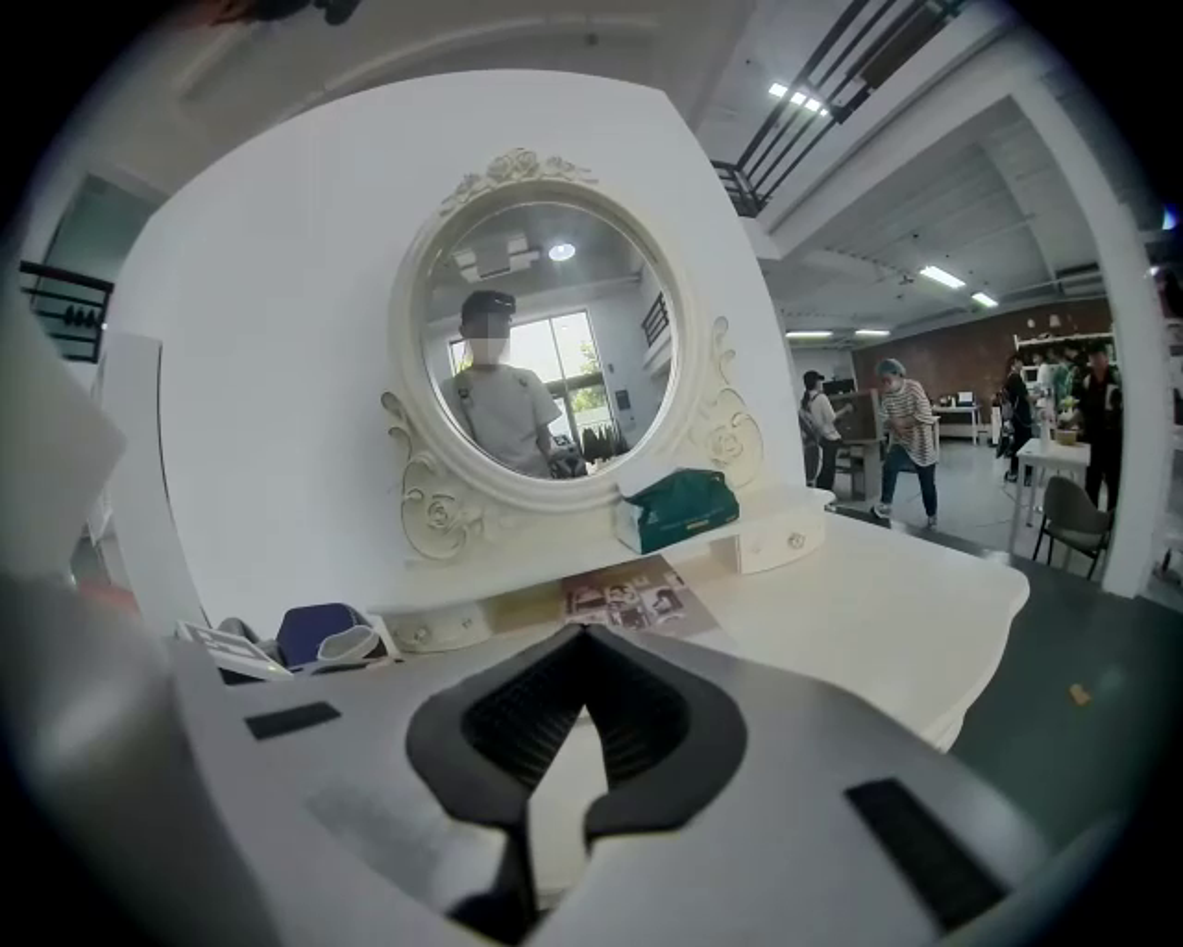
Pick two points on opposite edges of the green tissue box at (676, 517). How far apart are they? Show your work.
Physical span ≈ 8.3 cm
Edges: (662, 478), (685, 540)
Span in the image = √((685 - 662)² + (540 - 478)²) = 66 px
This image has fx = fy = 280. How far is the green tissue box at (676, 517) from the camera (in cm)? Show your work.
Distance = focal length × physical span / span in the image = 280 × 8.3 / 66 = 35.2 cm
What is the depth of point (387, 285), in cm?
38.0
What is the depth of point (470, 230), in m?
0.39
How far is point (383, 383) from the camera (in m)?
0.40
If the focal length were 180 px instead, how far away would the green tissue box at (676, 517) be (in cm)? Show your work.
Distance = focal length × physical span / span in the image = 180 × 8.3 / 66 = 22.6 cm
